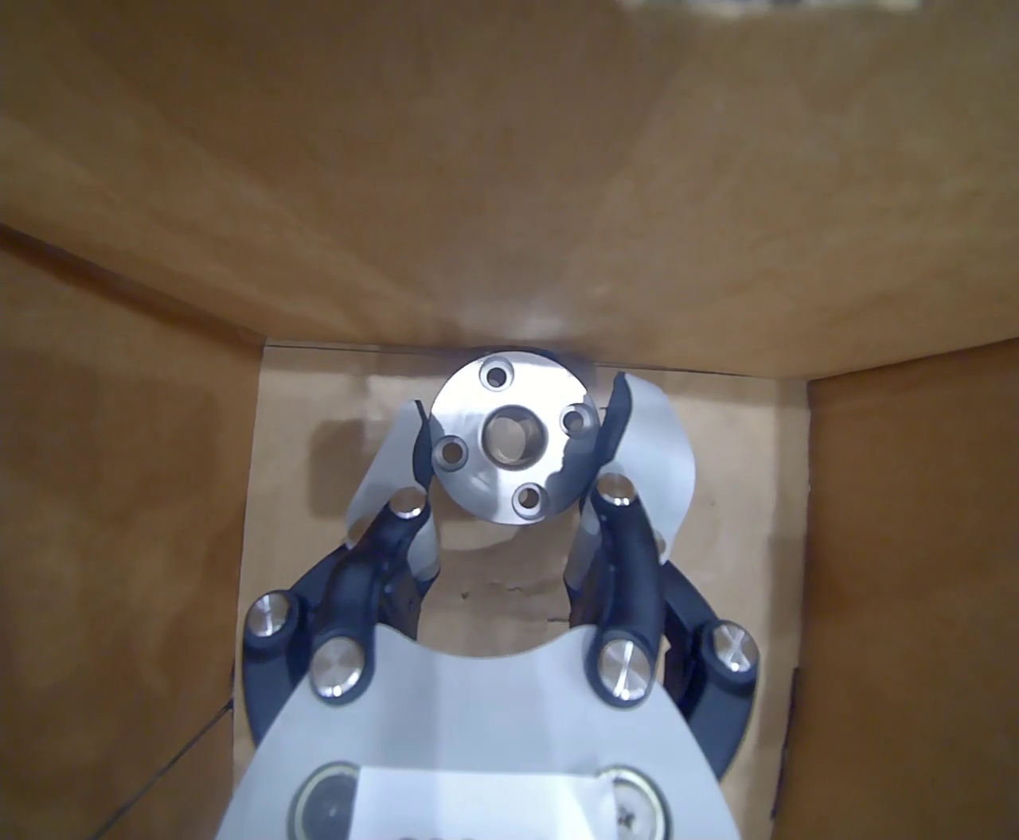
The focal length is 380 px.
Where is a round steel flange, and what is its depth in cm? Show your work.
Pixel: (514, 424)
Endpoints: (505, 523), (520, 351)
Apparent size = √((520 − 505)² + (523 − 351)²) = 173 px
True size ≈ 5.3 cm
Distance from the camera = focal length × true size / apparent size = 380 × 5.3 / 173 = 11.6 cm
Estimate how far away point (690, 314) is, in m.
0.089
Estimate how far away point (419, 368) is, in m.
0.149
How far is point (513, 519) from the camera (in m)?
0.114
